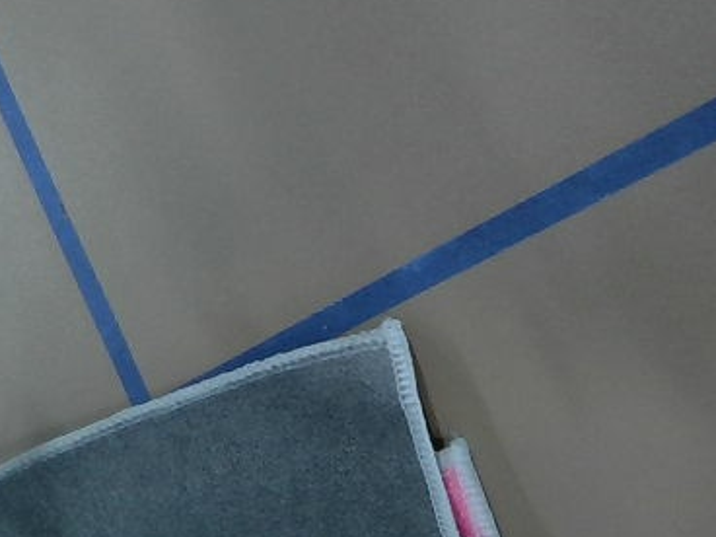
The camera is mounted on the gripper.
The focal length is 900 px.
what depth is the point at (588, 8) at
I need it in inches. 9.6in
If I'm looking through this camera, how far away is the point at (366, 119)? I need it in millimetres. 279mm
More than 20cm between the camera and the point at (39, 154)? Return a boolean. True
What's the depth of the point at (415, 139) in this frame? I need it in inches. 10.7in
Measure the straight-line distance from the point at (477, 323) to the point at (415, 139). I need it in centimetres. 5.9cm
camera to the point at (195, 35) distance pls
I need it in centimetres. 30.4cm
